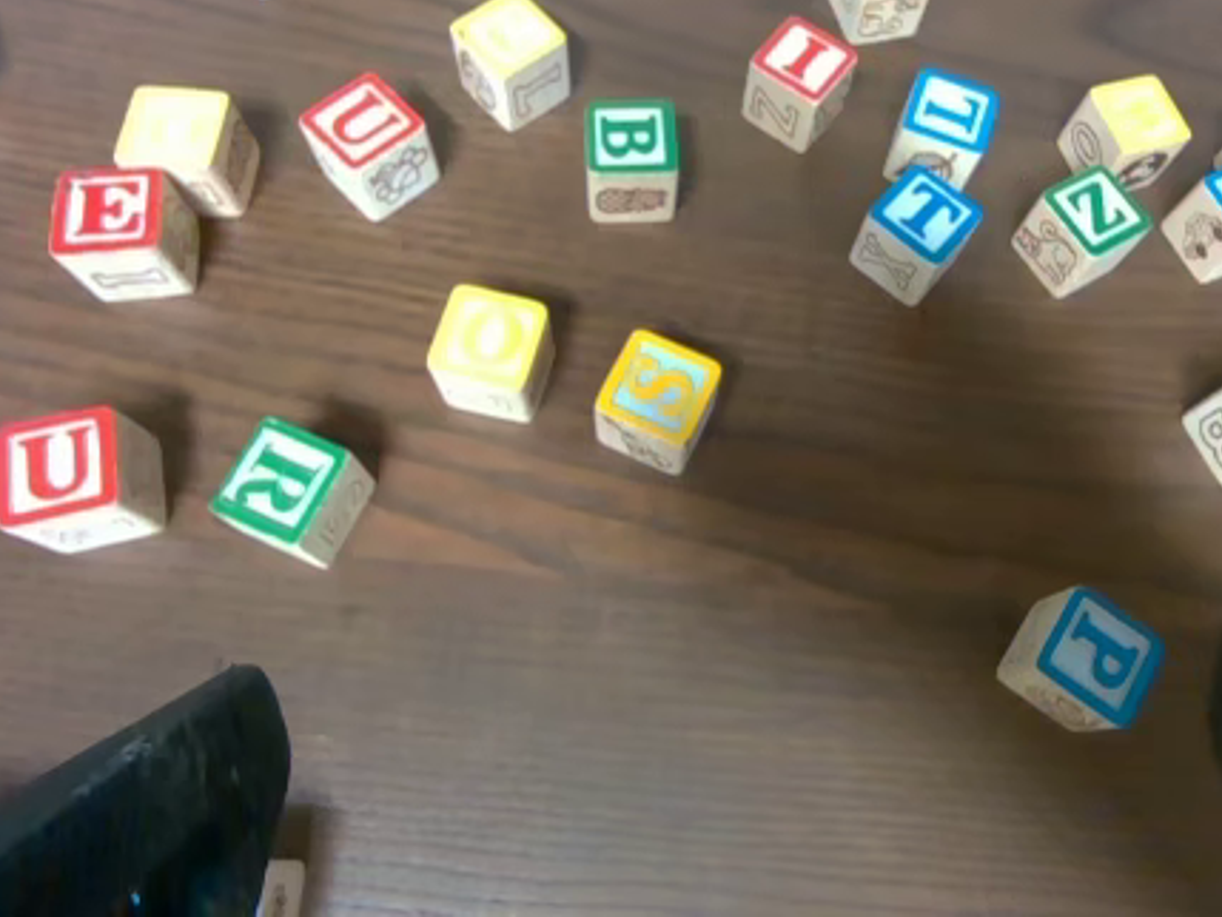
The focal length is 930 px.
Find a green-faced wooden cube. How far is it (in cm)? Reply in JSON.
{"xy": [297, 488], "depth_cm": 25.4}
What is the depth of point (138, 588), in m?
0.269
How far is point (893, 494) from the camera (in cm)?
30.4
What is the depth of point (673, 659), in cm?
27.7
